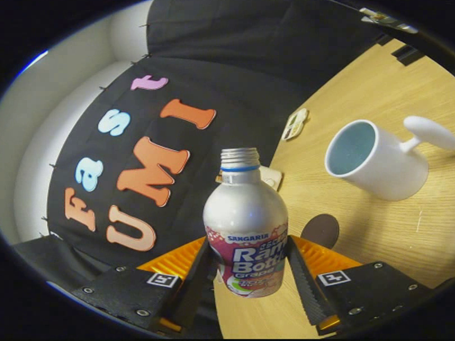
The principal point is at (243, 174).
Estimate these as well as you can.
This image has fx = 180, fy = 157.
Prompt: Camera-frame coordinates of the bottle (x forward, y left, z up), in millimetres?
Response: 103, -2, -36

